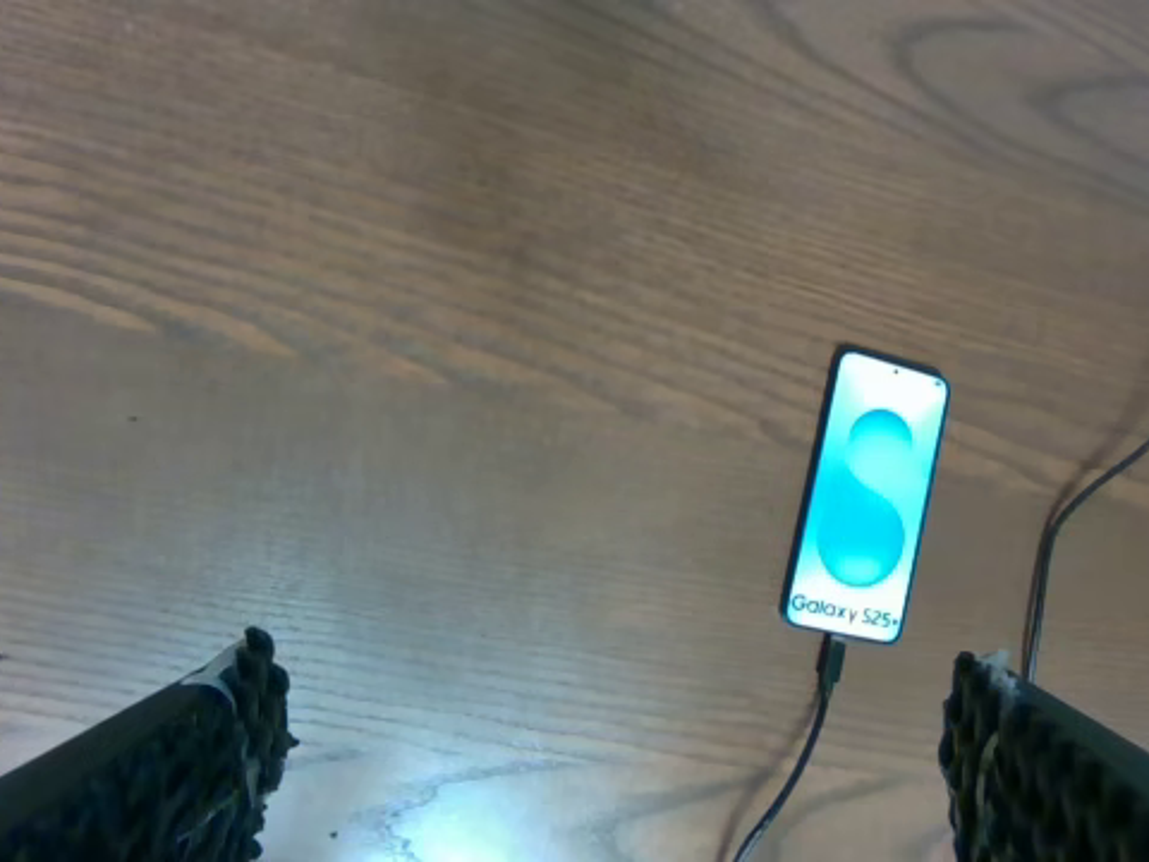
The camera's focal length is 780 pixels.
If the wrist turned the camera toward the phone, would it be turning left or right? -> right
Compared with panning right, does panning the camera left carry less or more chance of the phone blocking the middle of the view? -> less
